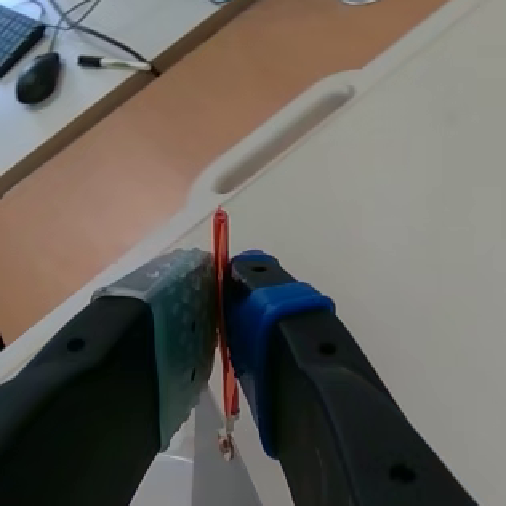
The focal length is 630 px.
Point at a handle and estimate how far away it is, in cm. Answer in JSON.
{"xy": [309, 111], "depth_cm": 39.0}
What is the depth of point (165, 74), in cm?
83.4
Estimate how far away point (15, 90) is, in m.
0.893
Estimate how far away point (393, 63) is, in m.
0.373
